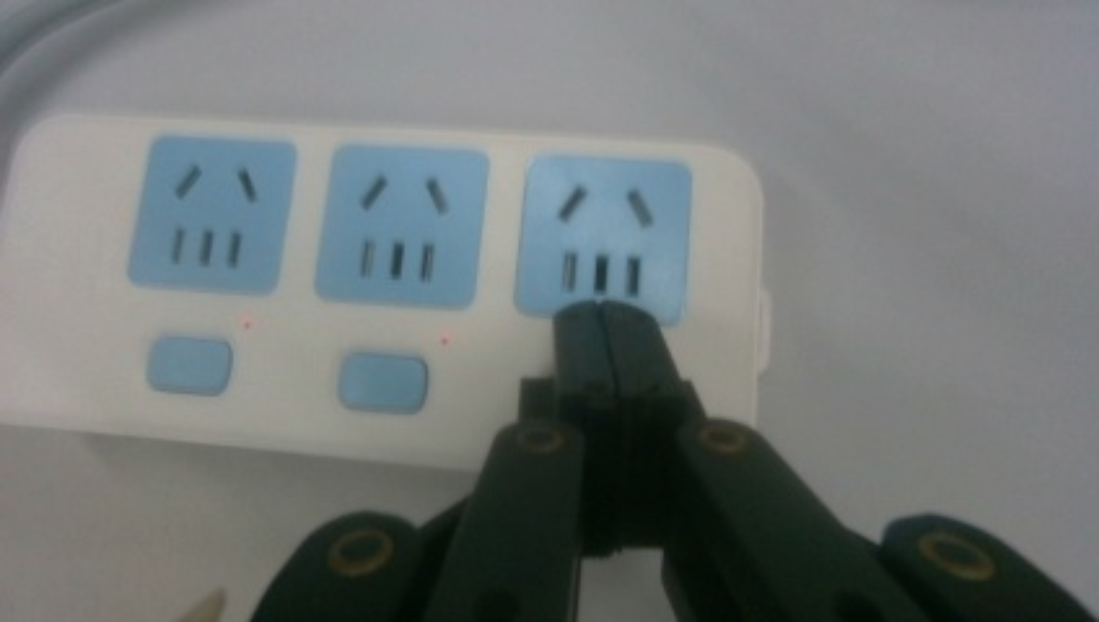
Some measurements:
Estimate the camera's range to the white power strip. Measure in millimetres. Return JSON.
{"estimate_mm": 119}
